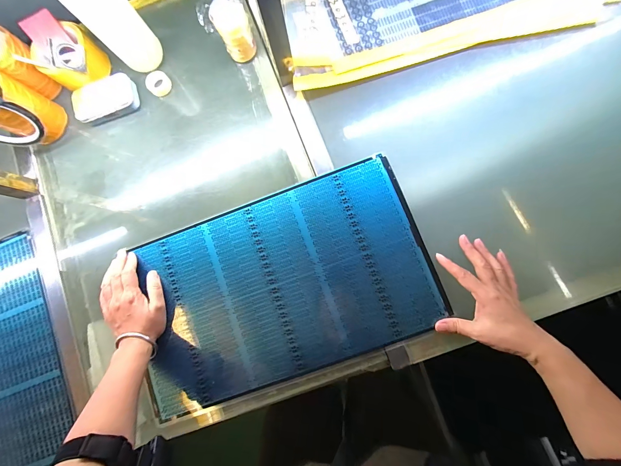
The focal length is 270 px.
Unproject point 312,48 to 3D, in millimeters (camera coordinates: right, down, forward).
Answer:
(4, -324, 466)

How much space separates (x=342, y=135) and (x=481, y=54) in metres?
0.265

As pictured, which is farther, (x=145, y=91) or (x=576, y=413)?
(x=145, y=91)

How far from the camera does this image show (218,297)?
43.2 cm

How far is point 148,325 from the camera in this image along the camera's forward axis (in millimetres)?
412

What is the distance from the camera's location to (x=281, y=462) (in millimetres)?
676

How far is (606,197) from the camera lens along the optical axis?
47.6 centimetres

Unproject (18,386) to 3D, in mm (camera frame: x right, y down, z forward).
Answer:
(-490, 257, 445)

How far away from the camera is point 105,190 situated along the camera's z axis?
19.44 inches

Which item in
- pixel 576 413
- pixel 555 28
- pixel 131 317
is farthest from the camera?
pixel 555 28

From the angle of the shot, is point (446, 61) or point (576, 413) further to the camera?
point (446, 61)

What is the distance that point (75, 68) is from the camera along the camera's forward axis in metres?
0.444

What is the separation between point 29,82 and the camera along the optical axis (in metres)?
0.456

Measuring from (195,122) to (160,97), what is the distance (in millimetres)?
87

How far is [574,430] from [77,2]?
0.817 m

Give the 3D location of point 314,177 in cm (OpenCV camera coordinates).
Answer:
(0.7, -9.2, 44.1)

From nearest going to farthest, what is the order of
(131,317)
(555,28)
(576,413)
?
(576,413) < (131,317) < (555,28)

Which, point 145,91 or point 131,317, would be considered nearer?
point 131,317

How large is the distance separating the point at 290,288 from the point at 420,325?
0.204m

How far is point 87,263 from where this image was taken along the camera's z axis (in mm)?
475

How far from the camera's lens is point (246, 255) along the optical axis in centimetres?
43.3

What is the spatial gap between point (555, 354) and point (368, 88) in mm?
444

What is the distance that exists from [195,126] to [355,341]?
455mm
